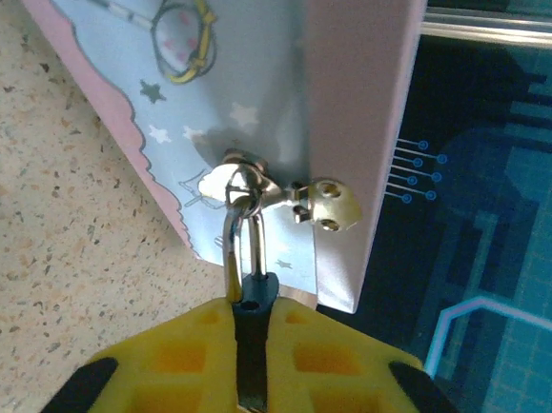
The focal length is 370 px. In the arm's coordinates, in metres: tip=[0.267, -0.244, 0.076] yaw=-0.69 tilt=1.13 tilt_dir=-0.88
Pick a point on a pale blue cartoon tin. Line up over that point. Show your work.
Pale blue cartoon tin: at (256, 70)
Going straight down, the gripper lands at: (67, 239)
Error right in the picture ≈ 0.011 m
Error up in the picture ≈ 0.059 m
Picture right, in the arm's axes = (cos(yaw), sin(yaw)) = (cos(-0.69), sin(-0.69)) = (0.771, -0.637)
Picture up, in the arm's axes = (-sin(yaw), cos(yaw)) = (0.637, 0.771)
Move = error right · picture right + error up · picture up = 0.011 · (0.771, -0.637) + 0.059 · (0.637, 0.771) = (0.046, 0.038) m
New position = tip + move = (0.267, -0.244) + (0.046, 0.038) = (0.313, -0.206) m
Distance to move = √(0.046² + 0.038²) = 0.060 m
Already lined up (within 0.02 m)? 0.060 ≥ 0.02, so no
